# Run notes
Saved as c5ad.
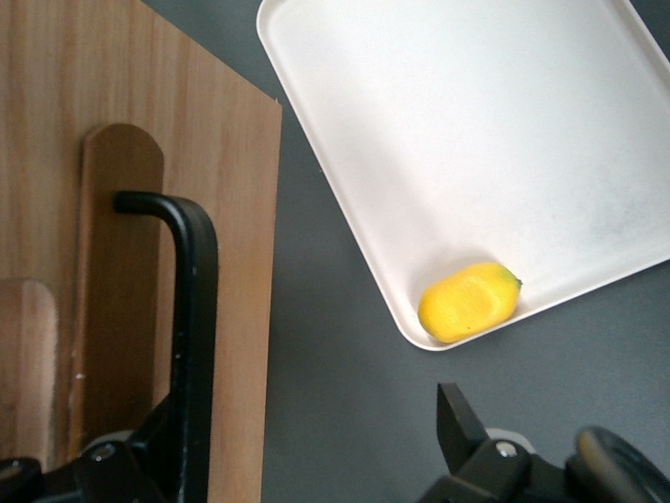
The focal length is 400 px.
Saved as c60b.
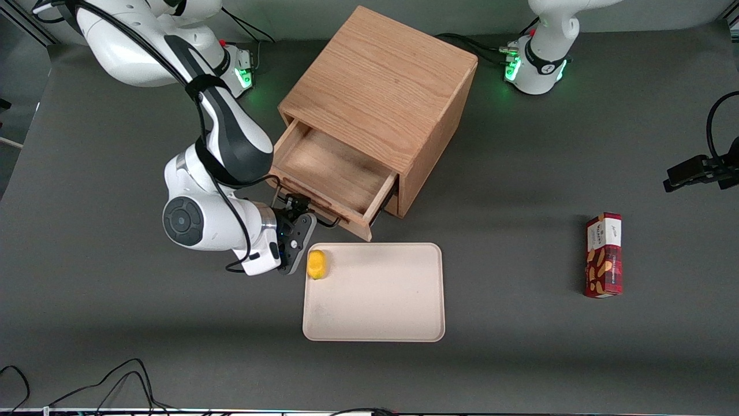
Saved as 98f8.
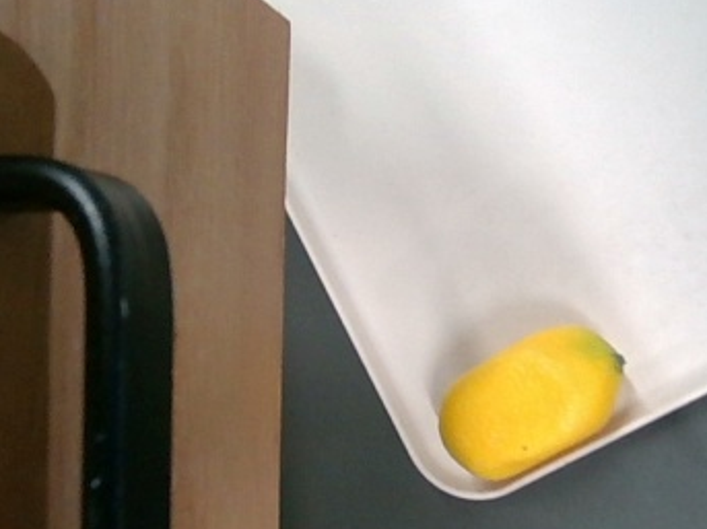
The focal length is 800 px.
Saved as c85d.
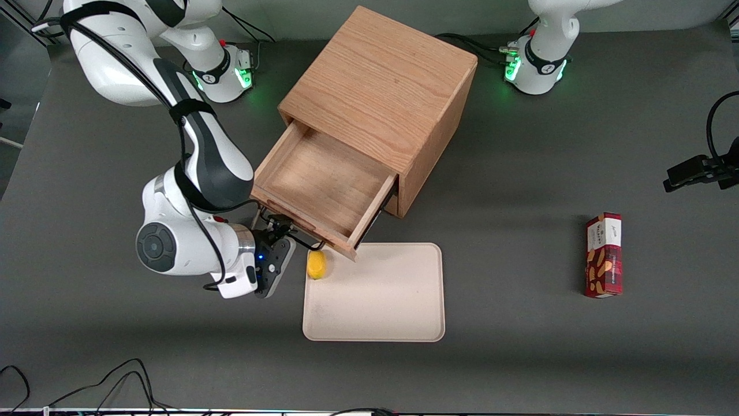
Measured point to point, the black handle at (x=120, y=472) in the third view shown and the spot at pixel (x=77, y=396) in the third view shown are 0.046 m apart.
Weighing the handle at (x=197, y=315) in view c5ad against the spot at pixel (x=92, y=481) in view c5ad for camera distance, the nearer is the spot at pixel (x=92, y=481) in view c5ad.
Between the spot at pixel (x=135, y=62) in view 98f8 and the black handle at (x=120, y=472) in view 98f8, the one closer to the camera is the black handle at (x=120, y=472) in view 98f8.
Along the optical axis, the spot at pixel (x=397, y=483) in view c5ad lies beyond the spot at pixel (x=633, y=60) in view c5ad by 0.075 m.
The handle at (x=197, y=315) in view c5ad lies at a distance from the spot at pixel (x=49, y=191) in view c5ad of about 0.057 m.
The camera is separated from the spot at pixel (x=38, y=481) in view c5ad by 0.094 m.
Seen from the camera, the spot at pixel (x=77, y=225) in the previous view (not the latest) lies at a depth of 0.123 m.
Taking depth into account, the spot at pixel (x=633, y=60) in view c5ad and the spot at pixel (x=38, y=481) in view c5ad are 0.410 m apart.
